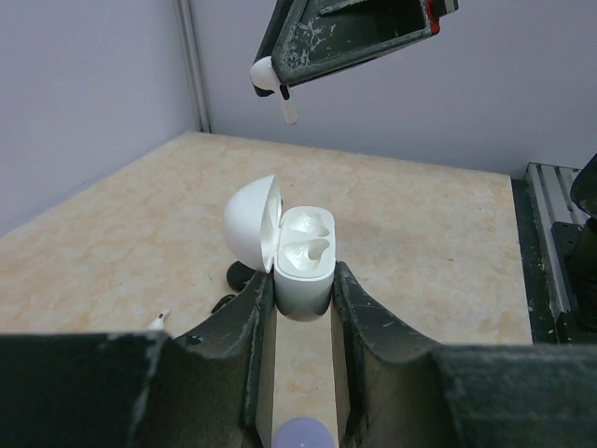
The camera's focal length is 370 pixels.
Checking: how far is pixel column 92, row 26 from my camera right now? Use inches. Looks like 24.0 in.
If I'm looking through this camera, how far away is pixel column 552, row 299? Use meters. Somewhere near 0.424 m.
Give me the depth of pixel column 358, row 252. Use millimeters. Roughly 485 mm.
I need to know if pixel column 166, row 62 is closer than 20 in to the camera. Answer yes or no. no
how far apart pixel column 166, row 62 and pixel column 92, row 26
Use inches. The distance is about 7.1 in.
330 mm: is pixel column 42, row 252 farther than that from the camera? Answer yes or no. yes
